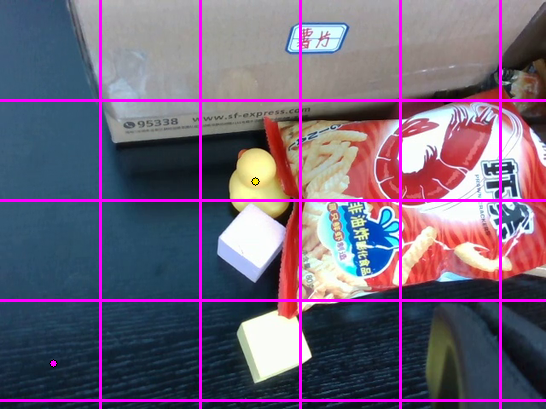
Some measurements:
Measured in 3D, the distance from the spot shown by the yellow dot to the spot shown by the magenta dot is 18.6 centimeters.
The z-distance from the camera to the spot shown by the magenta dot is 34.4 centimeters.
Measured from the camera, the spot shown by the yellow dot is 38.7 centimeters away.
